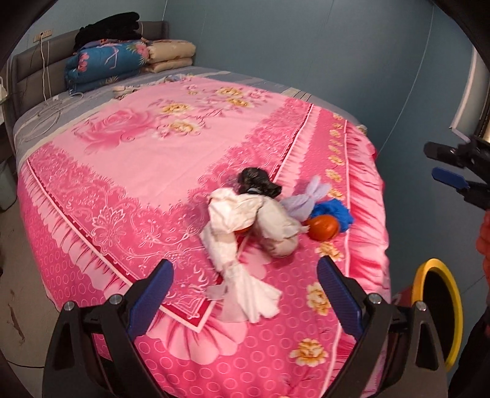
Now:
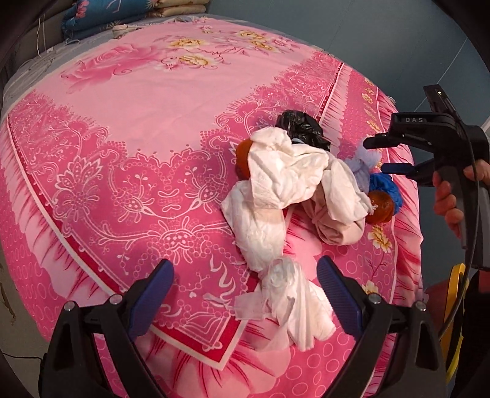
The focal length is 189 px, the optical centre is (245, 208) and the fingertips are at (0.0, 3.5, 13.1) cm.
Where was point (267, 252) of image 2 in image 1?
[224, 259]
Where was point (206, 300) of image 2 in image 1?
[190, 288]
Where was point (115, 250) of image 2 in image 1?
[137, 262]
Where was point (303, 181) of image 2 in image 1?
[242, 216]
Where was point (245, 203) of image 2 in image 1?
[212, 232]
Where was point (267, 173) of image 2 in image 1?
[219, 214]
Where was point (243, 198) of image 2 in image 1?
[210, 230]
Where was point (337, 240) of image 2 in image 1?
[273, 251]
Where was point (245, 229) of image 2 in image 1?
[212, 247]
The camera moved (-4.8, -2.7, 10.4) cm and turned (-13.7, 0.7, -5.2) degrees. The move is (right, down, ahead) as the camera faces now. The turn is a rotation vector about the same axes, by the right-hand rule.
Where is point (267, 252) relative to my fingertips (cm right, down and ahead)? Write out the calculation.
Same point in image 1: (224, 259)
Lens distortion: small
With the camera's turn undone = (224, 259) rotated by (13.7, -0.7, 5.2) degrees = (220, 211)
Shift in x = 220 − 267 = -47 px
Pixels from centre = 220 − 245 = -25 px
Depth = (focal length × move right − pixels from centre × move ahead) / shift = (189 × (-4.8) − (-25) × 10.4) / (-47) = (-907.2 − (-260)) / (-47) = -647.2 / (-47) = 13.8 cm
Right of the camera = (x − centre x) × depth / focal length = (267 − 245) × 13.8 / 189 = 1.6 cm
Down from the camera = (y − centre y) × depth / focal length = (252 − 208) × 13.8 / 189 = 3.2 cm
From the fingertips = (right, down, depth) − fingertips = (1.6, 3.2, 13.8) − (0.0, 3.5, 13.1) = (1.6, -0.3, 0.7) cm
Would closing now pinch that exact spot? maybe
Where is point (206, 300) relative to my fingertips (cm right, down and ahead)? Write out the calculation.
Same point in image 1: (190, 288)
Lens distortion: noticeable, but triangulation still works here
With the camera's turn undone = (190, 288) rotated by (13.7, -0.7, 5.2) degrees = (186, 234)
Shift in y = 234 − 300 = -66 px
Pixels from centre = 234 − 208 = 26 px
Depth = (focal length × move down − pixels from centre × move ahead) / shift = (189 × (-2.7) − 26 × 10.4) / (-66) = (-510.3 − 270.4) / (-66) = -780.7 / (-66) = 11.8 cm
Right of the camera ≈ -2.6 cm
Down from the camera ≈ 6.4 cm
From the fingertips = (right, down, depth) − fingertips = (-2.6, 6.4, 11.8) − (0.0, 3.5, 13.1) = (-2.6, 2.9, -1.3) cm
Would closing now pinch that exact spot? no
